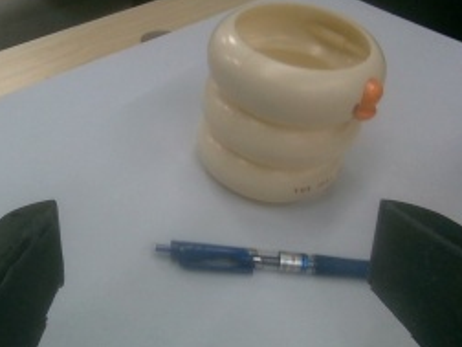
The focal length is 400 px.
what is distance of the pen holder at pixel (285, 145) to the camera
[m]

0.23 m

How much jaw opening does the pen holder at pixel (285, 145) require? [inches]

4 in

